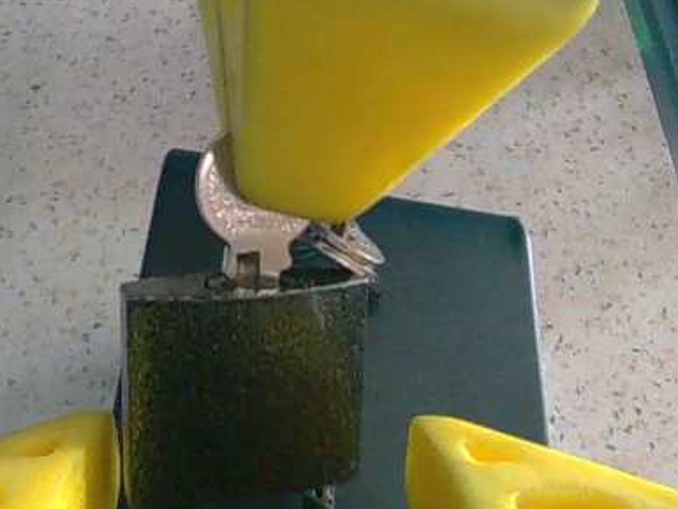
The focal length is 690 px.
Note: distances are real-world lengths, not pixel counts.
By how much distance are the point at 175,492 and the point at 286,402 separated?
0.017 meters

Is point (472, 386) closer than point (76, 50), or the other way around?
point (472, 386)

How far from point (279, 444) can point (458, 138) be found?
24.7 centimetres

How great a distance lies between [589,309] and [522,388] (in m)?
0.172

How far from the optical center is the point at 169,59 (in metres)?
0.302

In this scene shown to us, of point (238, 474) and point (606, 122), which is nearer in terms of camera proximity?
point (238, 474)

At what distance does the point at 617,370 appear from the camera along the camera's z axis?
0.919ft

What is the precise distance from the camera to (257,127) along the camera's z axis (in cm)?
7.3

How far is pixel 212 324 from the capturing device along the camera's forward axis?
83mm

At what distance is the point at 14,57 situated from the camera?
0.285m

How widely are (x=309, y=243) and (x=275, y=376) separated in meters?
0.018

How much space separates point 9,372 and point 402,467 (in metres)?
0.168

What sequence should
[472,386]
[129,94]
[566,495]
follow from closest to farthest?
[566,495], [472,386], [129,94]

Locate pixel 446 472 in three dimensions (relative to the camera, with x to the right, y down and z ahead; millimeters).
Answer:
(12, 24, 79)

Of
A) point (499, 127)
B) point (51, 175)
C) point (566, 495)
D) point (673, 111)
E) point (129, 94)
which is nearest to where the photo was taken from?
point (566, 495)

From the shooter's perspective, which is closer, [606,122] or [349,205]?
[349,205]

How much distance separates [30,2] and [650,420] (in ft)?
1.037

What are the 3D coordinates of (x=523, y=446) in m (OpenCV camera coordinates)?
(0.021, 0.022, 0.084)

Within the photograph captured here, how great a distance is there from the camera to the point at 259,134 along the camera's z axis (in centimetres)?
7.4

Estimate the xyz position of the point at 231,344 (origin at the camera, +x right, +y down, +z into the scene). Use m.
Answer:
(-0.013, 0.011, 0.084)

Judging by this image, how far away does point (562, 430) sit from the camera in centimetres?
26.5

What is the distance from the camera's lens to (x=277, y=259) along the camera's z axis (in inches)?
3.52

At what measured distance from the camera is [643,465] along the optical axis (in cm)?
26.5
